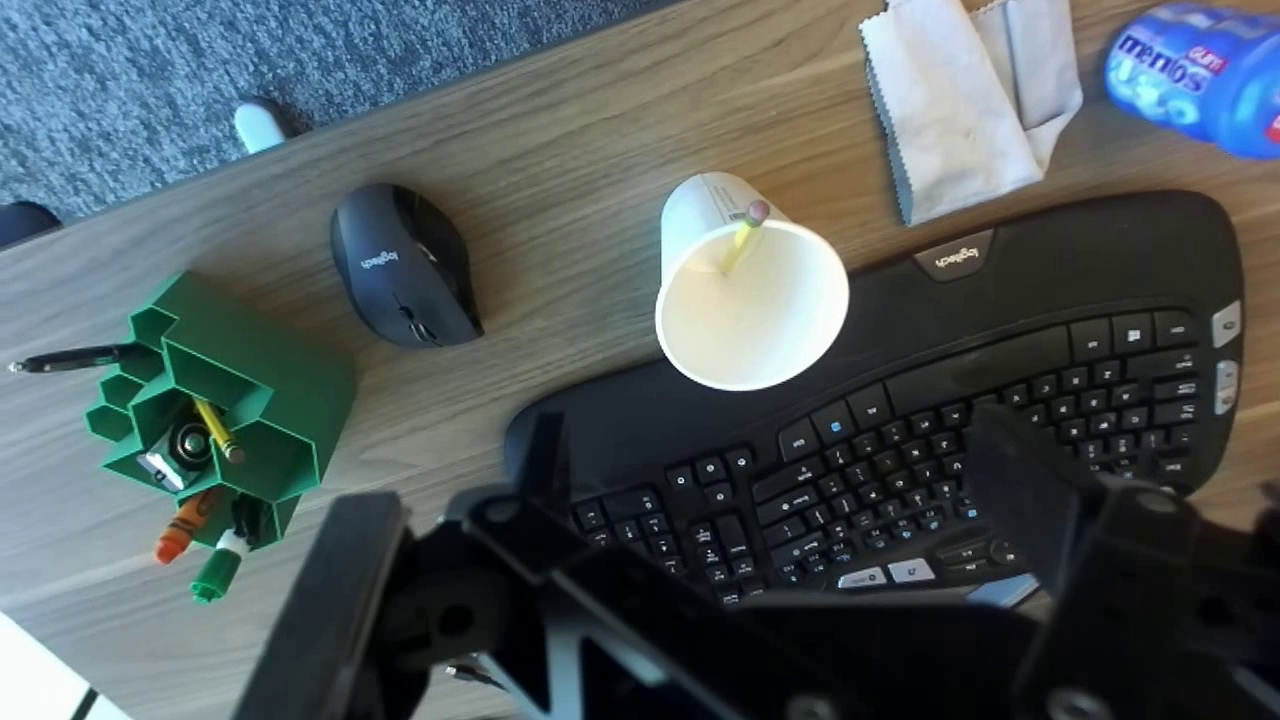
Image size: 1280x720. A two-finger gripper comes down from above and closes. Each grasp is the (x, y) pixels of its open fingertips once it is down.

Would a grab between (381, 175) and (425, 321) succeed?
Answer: No

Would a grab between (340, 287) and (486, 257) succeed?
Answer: Yes

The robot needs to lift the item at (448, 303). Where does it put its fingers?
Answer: [[328, 255], [490, 288]]

